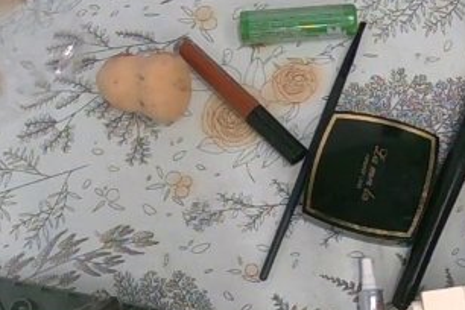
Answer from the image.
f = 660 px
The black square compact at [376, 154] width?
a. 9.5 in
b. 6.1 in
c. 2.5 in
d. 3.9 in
c
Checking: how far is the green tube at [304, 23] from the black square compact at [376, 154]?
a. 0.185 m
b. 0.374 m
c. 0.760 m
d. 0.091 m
d
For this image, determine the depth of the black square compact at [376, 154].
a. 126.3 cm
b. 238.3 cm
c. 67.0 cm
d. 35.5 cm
d
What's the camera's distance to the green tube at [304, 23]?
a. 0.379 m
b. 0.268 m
a
